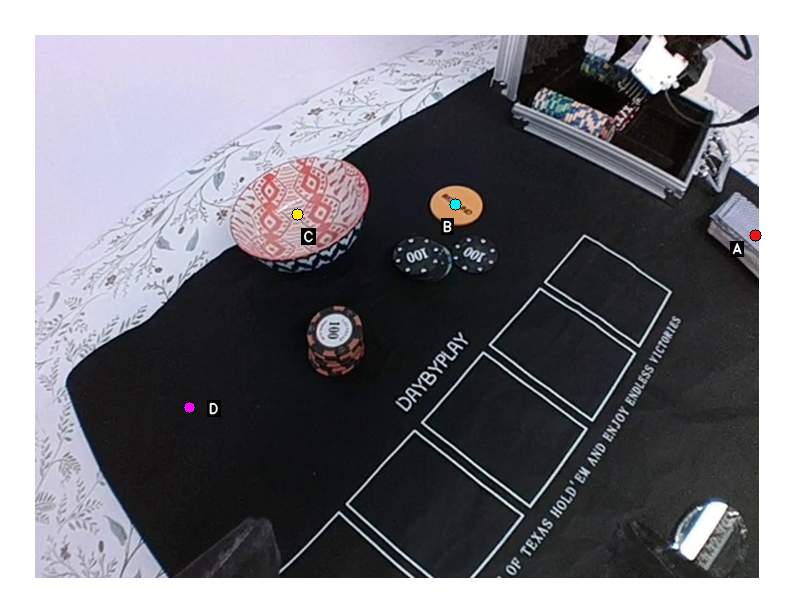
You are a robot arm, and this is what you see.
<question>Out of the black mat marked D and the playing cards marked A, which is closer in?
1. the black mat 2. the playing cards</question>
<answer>1</answer>
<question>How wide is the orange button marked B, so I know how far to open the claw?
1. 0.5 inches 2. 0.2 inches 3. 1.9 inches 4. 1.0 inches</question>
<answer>3</answer>
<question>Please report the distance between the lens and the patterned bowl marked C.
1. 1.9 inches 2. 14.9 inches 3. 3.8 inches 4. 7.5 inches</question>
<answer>2</answer>
